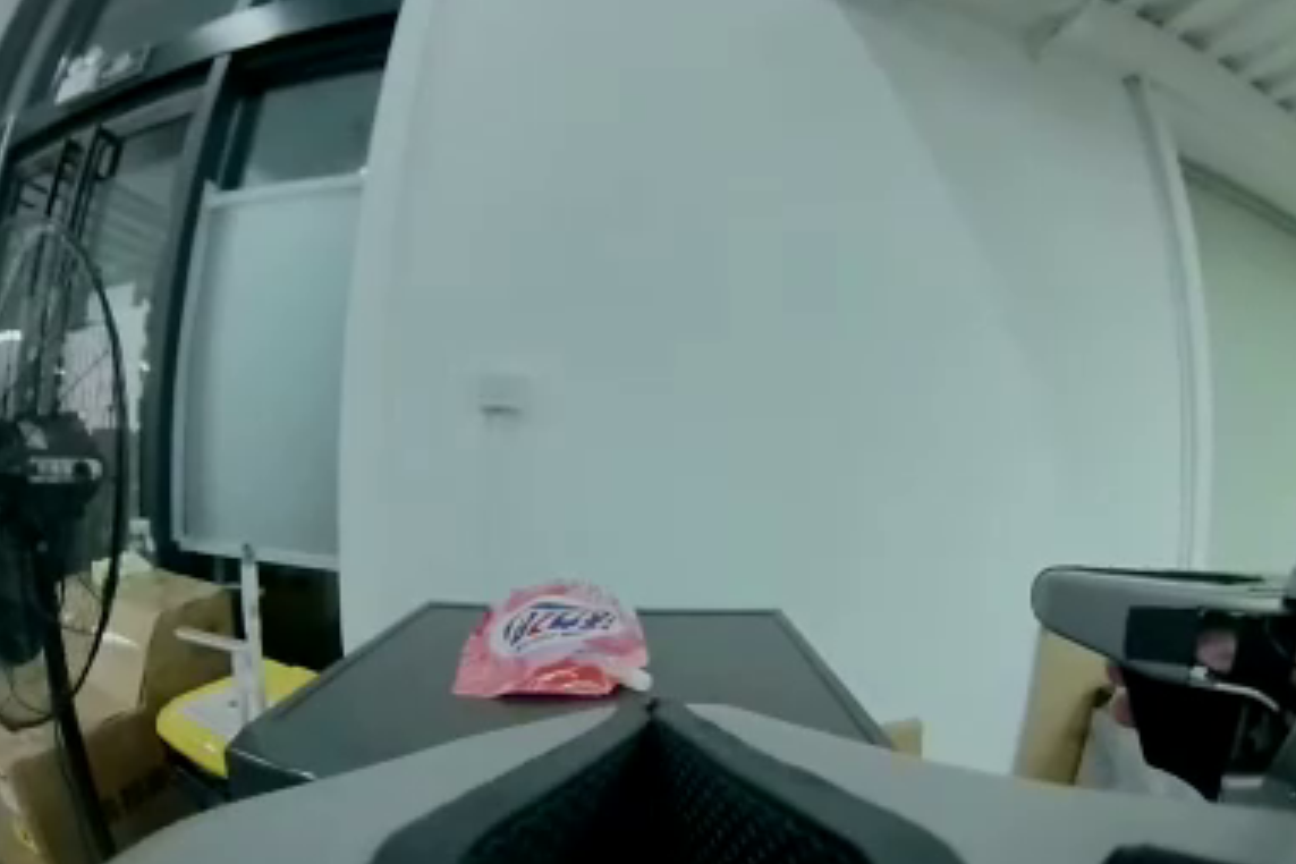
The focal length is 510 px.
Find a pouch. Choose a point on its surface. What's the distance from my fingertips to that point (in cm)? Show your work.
Where the fingertips would meet: pixel (666, 687), depth ≈ 11.0 cm
Pouch: pixel (545, 644), depth ≈ 56.4 cm
Forward = object depth - fingertip depth = 56.4 - 11.0 = 45.4 cm
Right of the fingertips ≈ -10.6 cm
Down from the fingertips ≈ 16.9 cm
Straight-line distance = √(forward² + right² + down²) = √(45.4² + (-10.6)² + 16.9²) = 49.6 cm
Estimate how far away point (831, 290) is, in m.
1.072
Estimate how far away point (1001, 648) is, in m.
1.082
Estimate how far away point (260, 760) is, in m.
0.335
